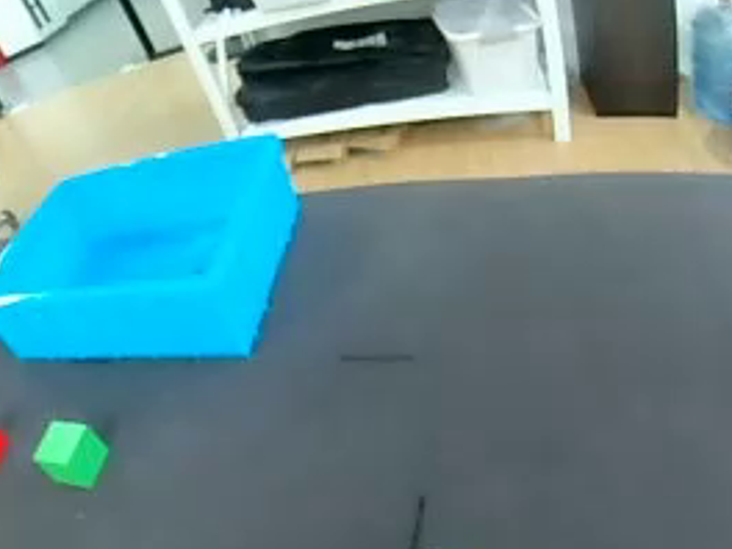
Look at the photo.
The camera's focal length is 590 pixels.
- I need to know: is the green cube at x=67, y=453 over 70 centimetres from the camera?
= no
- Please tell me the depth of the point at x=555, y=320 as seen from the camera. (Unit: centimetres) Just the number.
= 34.5
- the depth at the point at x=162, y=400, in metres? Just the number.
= 0.362
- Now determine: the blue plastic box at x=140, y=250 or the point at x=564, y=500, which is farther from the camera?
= blue plastic box at x=140, y=250
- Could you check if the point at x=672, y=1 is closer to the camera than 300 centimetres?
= yes
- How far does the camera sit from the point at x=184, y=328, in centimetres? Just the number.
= 36.0
